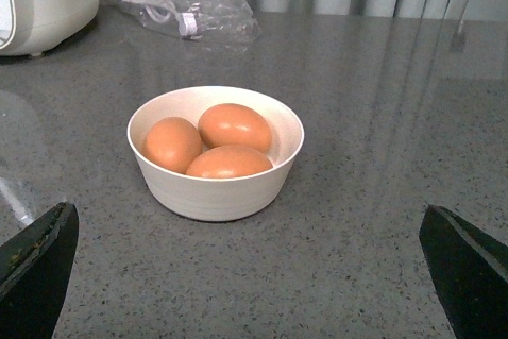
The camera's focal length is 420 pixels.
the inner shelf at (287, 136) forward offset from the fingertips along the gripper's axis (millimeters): Not in this picture.
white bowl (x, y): (218, 190)
